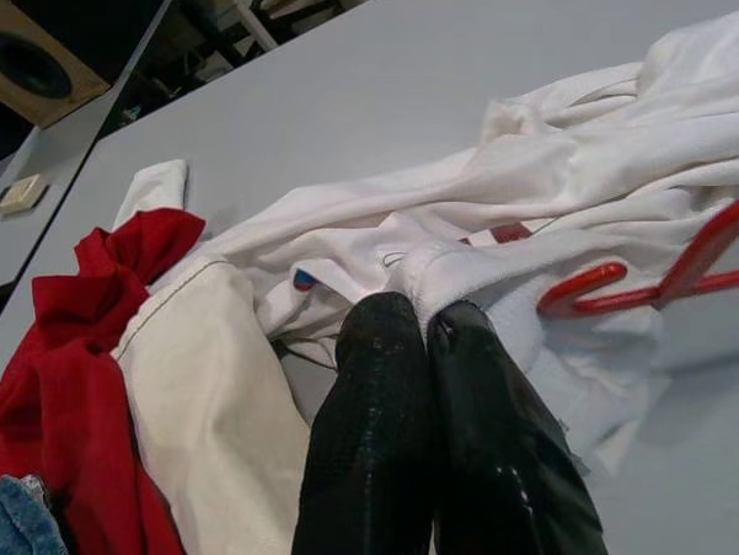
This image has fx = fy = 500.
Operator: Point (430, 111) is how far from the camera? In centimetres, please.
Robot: Close to 33.1 centimetres.
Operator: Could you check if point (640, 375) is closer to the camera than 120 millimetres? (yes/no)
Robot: no
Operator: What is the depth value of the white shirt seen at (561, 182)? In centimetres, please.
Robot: Around 21.8 centimetres.
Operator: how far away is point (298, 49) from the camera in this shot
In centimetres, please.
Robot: It's 48.3 centimetres away.
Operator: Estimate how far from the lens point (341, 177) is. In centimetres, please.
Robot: I'd say 34.7 centimetres.
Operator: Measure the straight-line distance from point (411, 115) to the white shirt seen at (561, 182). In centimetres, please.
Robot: 15.2 centimetres
